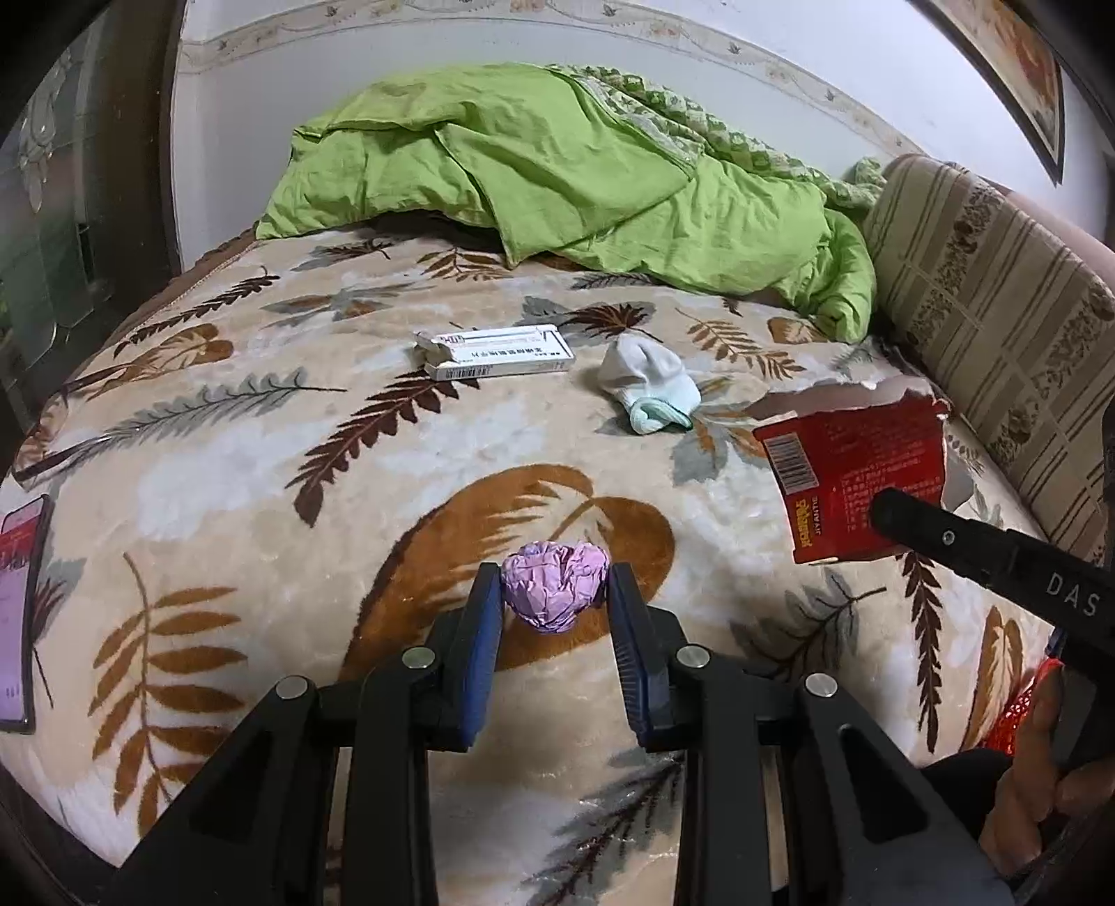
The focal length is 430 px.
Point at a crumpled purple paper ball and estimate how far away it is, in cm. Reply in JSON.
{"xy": [553, 586], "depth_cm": 10.7}
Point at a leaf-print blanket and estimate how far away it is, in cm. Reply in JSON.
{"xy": [229, 447], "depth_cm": 21.1}
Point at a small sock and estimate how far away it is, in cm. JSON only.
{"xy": [644, 391], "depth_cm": 30.4}
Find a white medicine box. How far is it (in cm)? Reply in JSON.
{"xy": [487, 354], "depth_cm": 31.1}
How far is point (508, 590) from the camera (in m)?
0.113
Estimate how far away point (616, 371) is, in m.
0.307
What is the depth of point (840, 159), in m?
0.728
